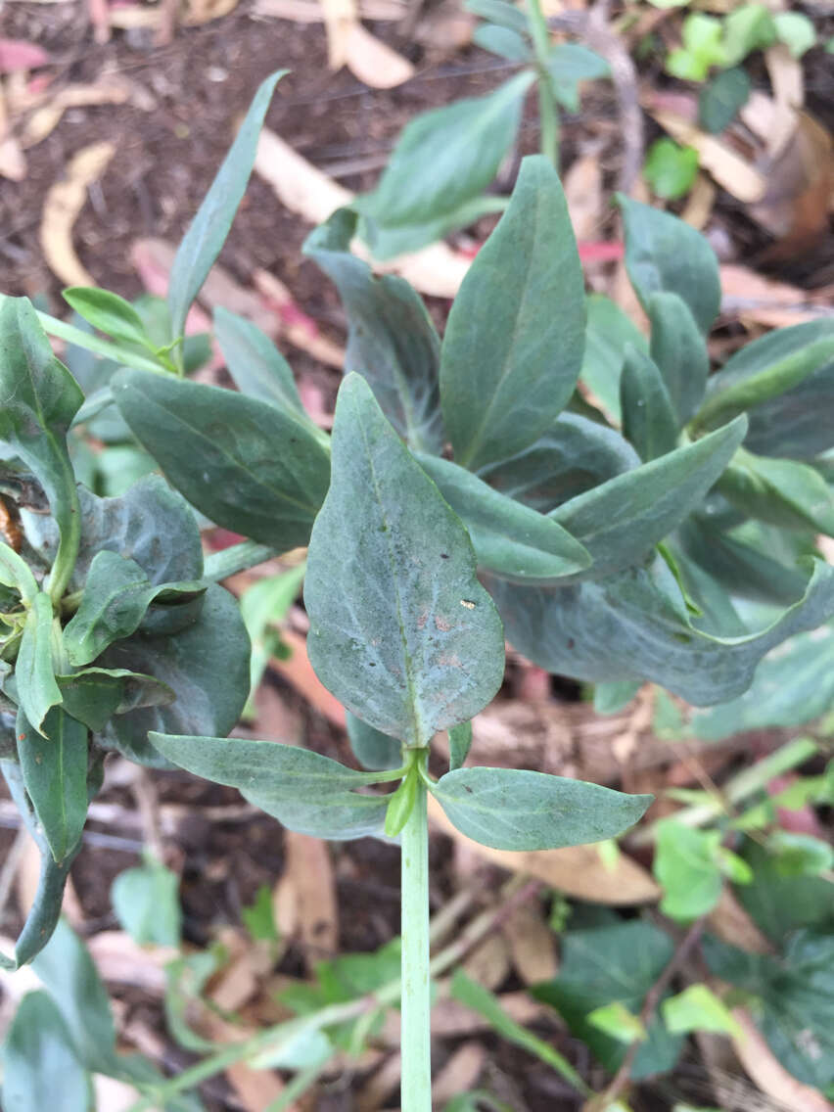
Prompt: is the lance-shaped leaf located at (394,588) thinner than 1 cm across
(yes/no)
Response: No

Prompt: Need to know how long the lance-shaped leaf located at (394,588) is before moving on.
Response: 7.0 cm

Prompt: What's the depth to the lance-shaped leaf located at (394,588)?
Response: 26.2 cm

